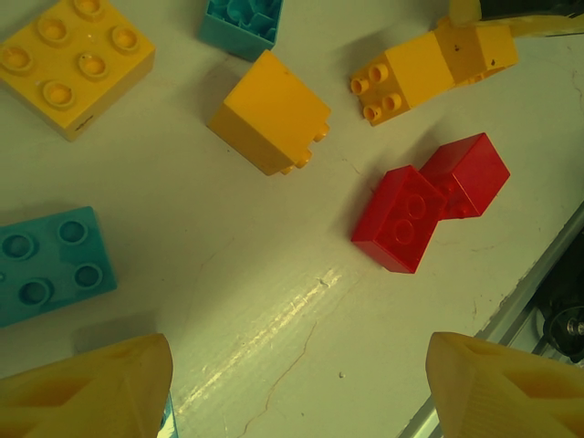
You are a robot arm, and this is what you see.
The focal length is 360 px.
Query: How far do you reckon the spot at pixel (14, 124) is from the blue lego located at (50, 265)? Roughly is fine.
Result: I get 59mm.
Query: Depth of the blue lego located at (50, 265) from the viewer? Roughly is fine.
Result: Close to 120mm.
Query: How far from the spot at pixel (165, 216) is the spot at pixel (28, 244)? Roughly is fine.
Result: Somewhere around 51mm.
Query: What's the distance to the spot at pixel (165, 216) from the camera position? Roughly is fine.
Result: That's 156mm.
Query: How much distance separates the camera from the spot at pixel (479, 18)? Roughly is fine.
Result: The camera is 180mm from the spot at pixel (479, 18).
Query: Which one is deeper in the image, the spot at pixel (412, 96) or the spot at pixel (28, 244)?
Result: The spot at pixel (412, 96) is further.
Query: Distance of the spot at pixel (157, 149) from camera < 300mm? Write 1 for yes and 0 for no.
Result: 1
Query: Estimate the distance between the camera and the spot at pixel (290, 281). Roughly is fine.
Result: The depth is 179mm.
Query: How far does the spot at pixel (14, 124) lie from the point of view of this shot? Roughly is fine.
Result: About 135mm.
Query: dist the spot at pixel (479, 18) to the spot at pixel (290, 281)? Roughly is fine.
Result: approx 164mm
